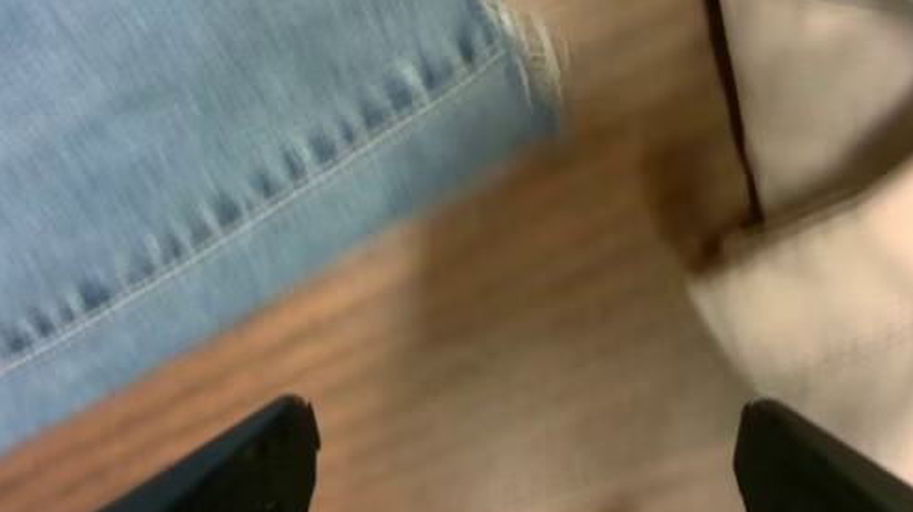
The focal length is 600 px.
1. find the forward offset of the denim at (236, 80) from the fingertips along the tool axis
roughly 8.3cm
2. In the tool frame, what is the left/right and up/down move toward the beige garment at (884, 305)?
right: 6.6cm, up: 1.0cm
3. The denim at (236, 80) sideways from the fingers: how far?
left: 7.5cm
